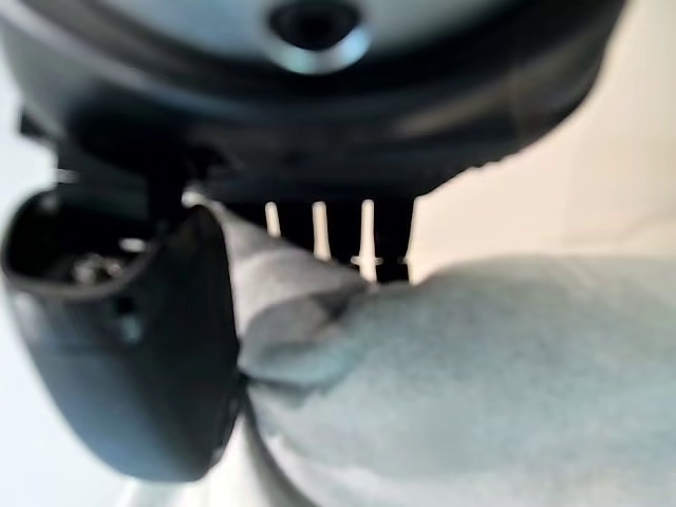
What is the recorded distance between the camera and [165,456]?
0.085m

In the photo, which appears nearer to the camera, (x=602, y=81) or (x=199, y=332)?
(x=199, y=332)

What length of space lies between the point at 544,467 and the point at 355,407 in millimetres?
59

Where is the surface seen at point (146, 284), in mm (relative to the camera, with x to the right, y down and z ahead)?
(-41, 4, 69)

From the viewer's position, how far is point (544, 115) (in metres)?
0.064

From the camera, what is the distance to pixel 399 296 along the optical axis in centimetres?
10.7

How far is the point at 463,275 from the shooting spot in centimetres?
11.0

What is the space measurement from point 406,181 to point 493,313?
5.4cm

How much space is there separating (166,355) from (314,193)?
0.183 ft

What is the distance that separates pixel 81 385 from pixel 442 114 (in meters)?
0.095

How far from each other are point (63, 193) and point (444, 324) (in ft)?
0.340

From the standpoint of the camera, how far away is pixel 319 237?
134 mm

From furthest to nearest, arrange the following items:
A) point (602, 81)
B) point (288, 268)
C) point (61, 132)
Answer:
point (602, 81) > point (288, 268) > point (61, 132)

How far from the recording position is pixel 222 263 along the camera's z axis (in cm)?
9.0

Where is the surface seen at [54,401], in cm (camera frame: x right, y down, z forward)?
(-6.9, 3.3, 7.7)

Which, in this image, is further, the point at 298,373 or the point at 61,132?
the point at 298,373

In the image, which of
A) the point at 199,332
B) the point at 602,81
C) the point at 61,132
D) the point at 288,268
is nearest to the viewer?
the point at 61,132

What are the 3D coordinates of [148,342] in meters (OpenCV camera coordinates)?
(-0.042, 0.018, 0.072)

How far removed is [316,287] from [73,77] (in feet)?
0.262

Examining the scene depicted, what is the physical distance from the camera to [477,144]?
65mm

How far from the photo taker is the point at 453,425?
0.097m

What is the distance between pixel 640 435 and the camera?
0.089 m
